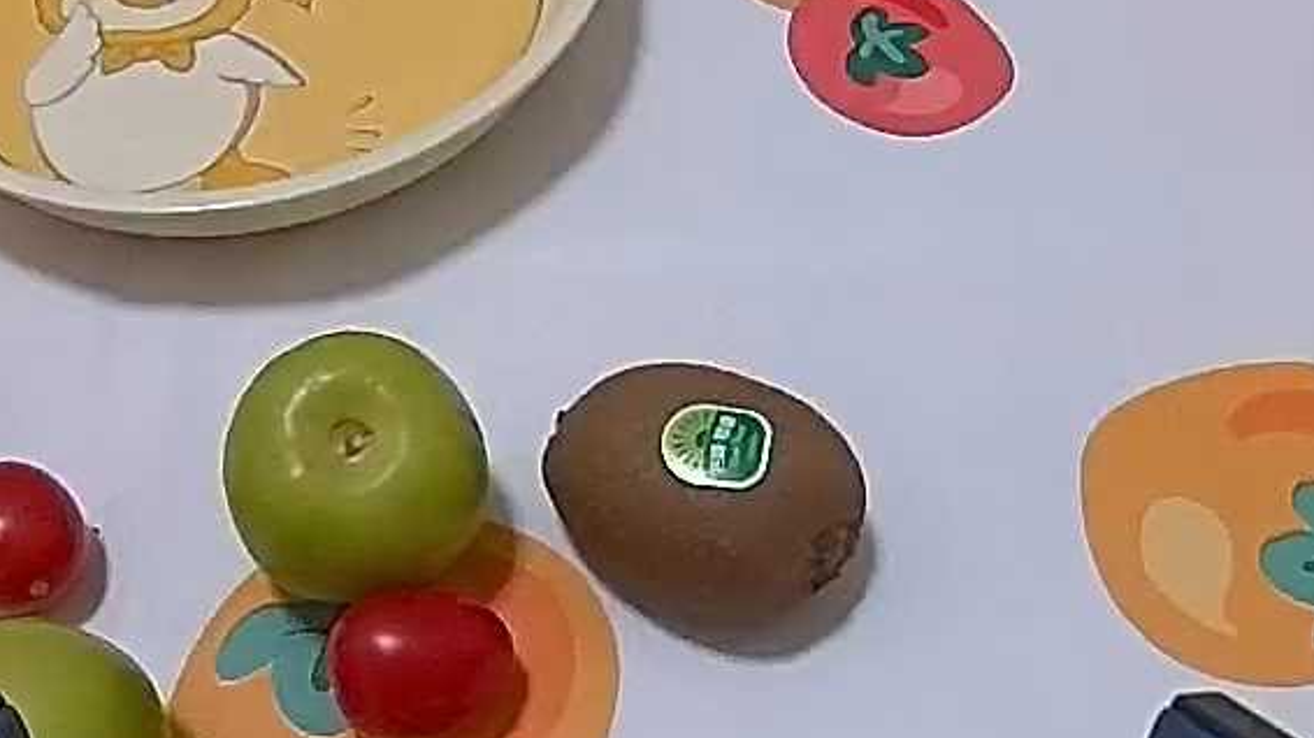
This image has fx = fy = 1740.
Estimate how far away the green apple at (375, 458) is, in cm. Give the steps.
True span ≈ 5.0 cm
Edges: (227, 492), (480, 435)
Span in the image = √((480 − 227)² + (492 − 435)²) = 259 px
Distance from the camera = focal length × true span ÷ span in the image = 1740 × 5.0 ÷ 259 = 33.6 cm
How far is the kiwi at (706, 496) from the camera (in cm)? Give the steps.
True span ≈ 6.4 cm
Edges: (558, 423), (847, 567)
Span in the image = √((847 − 558)² + (567 − 423)²) = 323 px
Distance from the camera = focal length × true span ÷ span in the image = 1740 × 6.4 ÷ 323 = 34.5 cm
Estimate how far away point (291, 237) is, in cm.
41.3
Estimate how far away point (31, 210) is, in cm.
42.0
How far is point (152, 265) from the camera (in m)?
0.408
